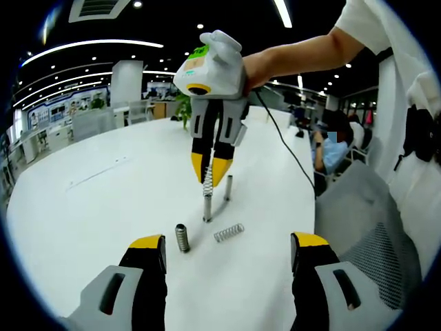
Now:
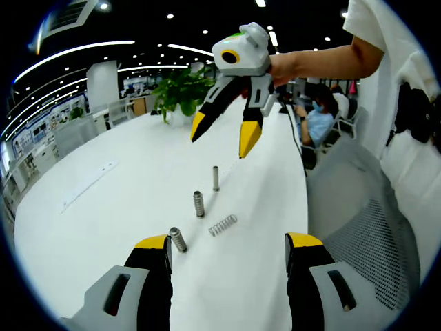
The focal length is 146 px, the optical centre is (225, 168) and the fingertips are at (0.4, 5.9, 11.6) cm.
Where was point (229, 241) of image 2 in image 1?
[234, 249]
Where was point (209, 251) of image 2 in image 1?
[212, 255]
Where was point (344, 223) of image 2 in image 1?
[350, 245]
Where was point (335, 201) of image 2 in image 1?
[341, 223]
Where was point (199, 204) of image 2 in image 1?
[208, 208]
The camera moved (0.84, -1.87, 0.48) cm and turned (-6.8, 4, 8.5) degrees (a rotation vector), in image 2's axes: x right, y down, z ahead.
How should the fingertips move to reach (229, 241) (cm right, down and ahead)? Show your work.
In image 1: (234, 249)
Lens distortion: too large to triangulate
Depth ≈ 22.1 cm
Right of the camera ≈ 0.6 cm
Down from the camera ≈ 12.3 cm
From the fingertips = (right, down, depth) − fingertips = (0.6, 12.3, 22.1) − (0.4, 5.9, 11.6) = (0.2, 6.4, 10.5) cm
Between the fingers? no
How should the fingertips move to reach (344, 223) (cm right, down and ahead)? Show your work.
In image 1: (350, 245)
Lens distortion: too large to triangulate
Depth ≈ 19.2 cm
Right of the camera ≈ 22.4 cm
Down from the camera ≈ 10.4 cm
From the fingertips = (right, down, depth) − fingertips = (22.4, 10.4, 19.2) − (0.4, 5.9, 11.6) = (22.0, 4.5, 7.6) cm
Between the fingers? no
